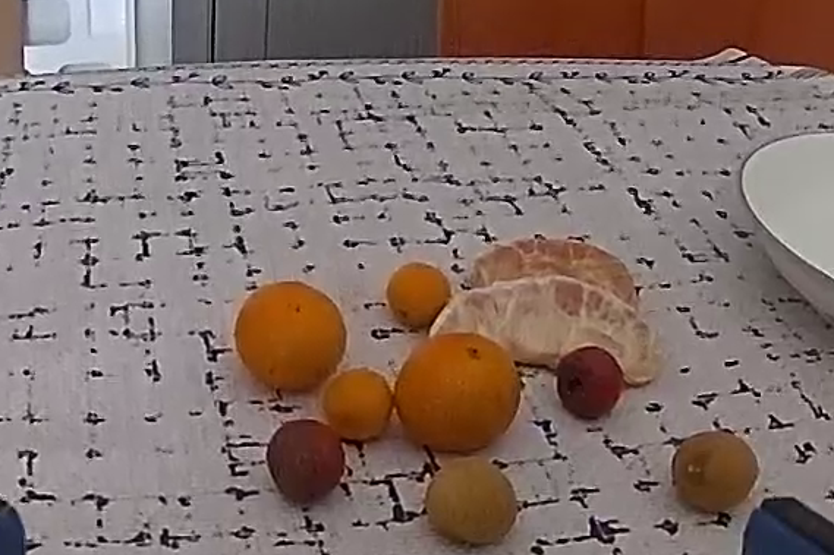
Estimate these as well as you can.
[request] Interpolating halfway from the tan round fruit near (469, 503) toward the small orange near (290, 331), is the new point to the right or left of where you started?
[reply] Left
[request] If you average the pixel positions of the small dark red fruit near (591, 384) and the small orange near (290, 331), is the result to the right or left of the small orange near (290, 331)?
[reply] Right
